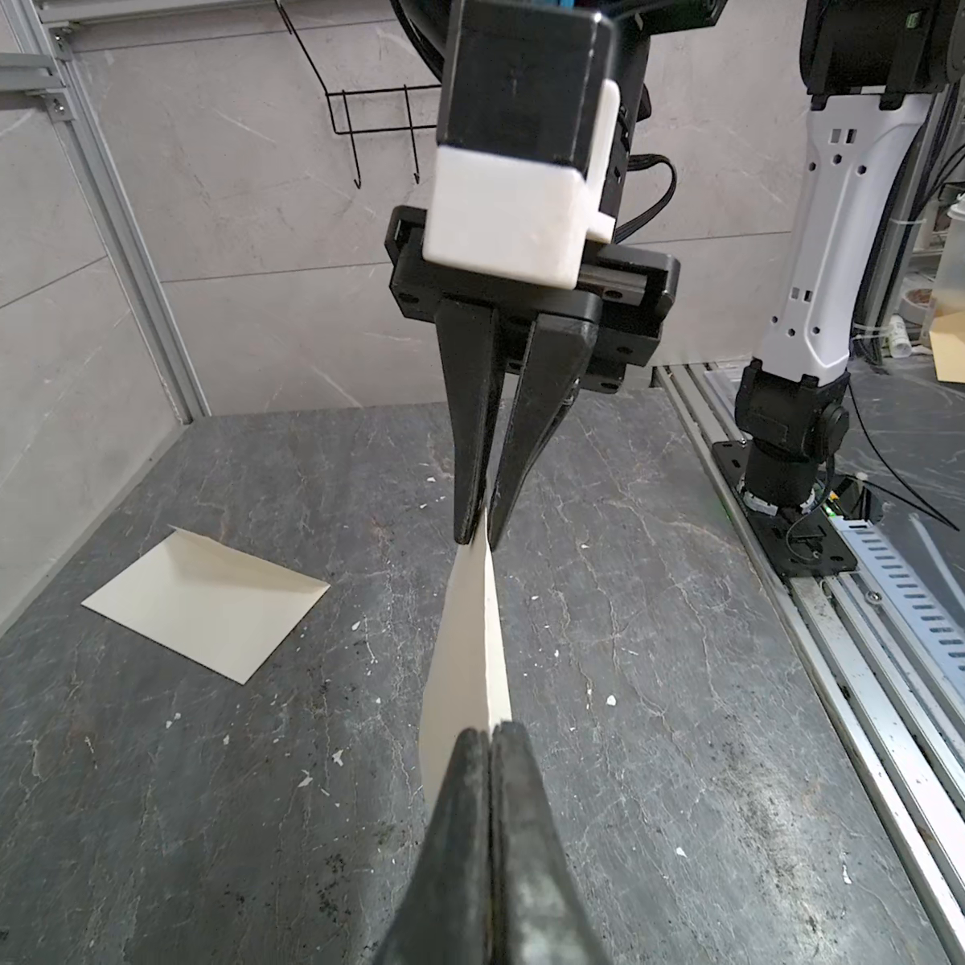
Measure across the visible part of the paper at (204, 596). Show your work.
True size ≈ 11.1 cm
Opposite edges: (177, 651), (229, 549)
Apparent size = √((229 - 177)² + (651 - 549)²) = 114 px
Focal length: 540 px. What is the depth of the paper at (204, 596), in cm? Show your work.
Distance = focal length · true size / apparent size = 540 · 11.1 / 114 = 52.6 cm
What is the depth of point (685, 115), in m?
0.654
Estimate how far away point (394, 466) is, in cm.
67.4
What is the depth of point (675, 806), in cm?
34.4
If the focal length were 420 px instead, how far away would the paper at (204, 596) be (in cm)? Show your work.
Distance = focal length · true size / apparent size = 420 · 11.1 / 114 = 40.9 cm
